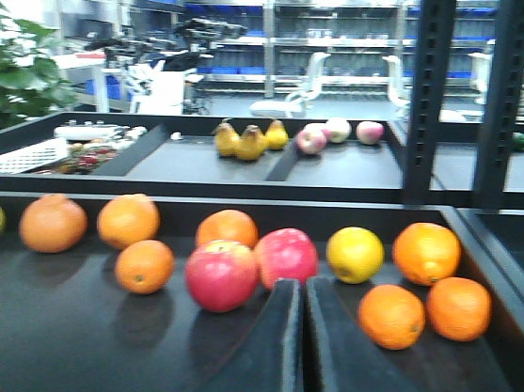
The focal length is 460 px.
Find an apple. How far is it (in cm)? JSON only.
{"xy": [222, 268], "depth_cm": 59.3}
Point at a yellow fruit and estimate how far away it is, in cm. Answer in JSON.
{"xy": [354, 249], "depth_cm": 67.1}
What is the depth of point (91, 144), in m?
1.350
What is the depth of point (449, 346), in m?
0.568
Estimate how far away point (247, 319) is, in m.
0.612
